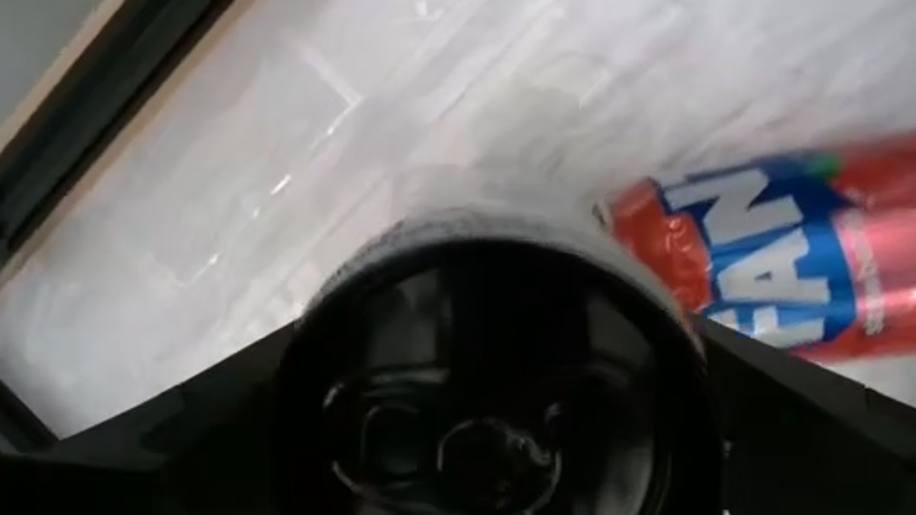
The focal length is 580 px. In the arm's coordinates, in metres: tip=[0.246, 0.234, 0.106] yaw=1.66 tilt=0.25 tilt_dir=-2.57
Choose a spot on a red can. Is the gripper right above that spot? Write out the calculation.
Red can: at (831, 248)
Spot straight below the gripper: (495, 338)
Offset right in the picture ≈ 0.085 m
Offset up in the picture ≈ 0.010 m
Picture right, in the arm's axes = (cos(yaw), sin(yaw)) = (cos(1.66), sin(1.66)) = (-0.089, 0.996)
Picture up, in the arm's axes = (-sin(yaw), cos(yaw)) = (-0.996, -0.089)
Move = offset right · picture right + offset up · picture up = 0.085 · (-0.089, 0.996) + 0.010 · (-0.996, -0.089) = (-0.018, 0.084) m
Target = tip + move = (0.246, 0.234) + (-0.018, 0.084) = (0.228, 0.318) m
Length of the move = √((-0.018)² + 0.084²) = 0.086 m
Lined up (within 0.02 m)? 0.086 ≥ 0.02, so no
